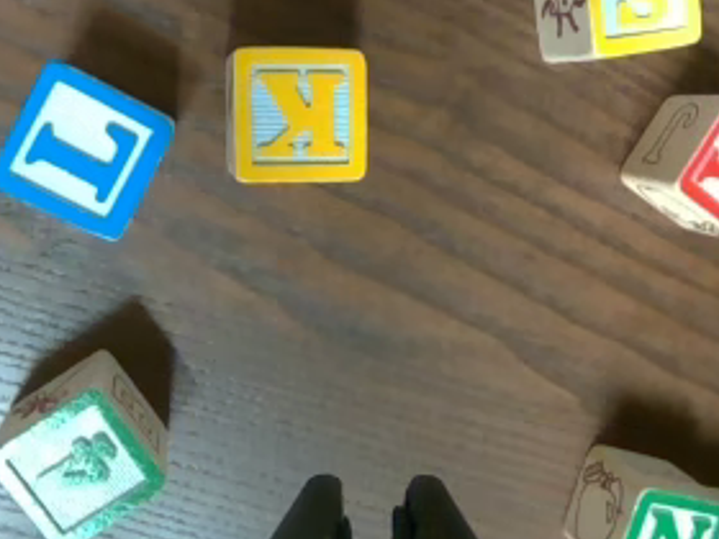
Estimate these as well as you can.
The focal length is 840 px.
Q: Compared with 1 cm, is the blue-framed cube at pixel column 88, row 142 wider? Return a boolean.
A: true
Q: So in this shot, is the green-faced block at pixel column 681, row 522 right or left of the blue-framed cube at pixel column 88, row 142?
A: right
Q: Tell me if the blue-framed cube at pixel column 88, row 142 is up or down from the green-faced block at pixel column 681, row 522 in this photo.
A: up
